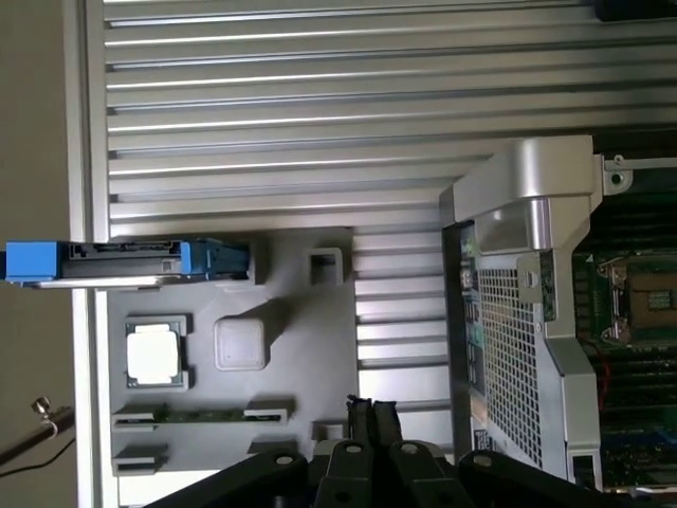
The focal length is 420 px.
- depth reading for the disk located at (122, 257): 21.6 cm
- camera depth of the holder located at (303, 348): 36.5 cm
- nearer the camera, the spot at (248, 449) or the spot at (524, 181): The spot at (524, 181)
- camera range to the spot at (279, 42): 37.9 cm
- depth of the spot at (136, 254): 21.7 cm
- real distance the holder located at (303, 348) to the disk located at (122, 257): 18.7 cm
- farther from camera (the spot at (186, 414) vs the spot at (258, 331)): The spot at (186, 414)
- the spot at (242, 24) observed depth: 37.9 cm
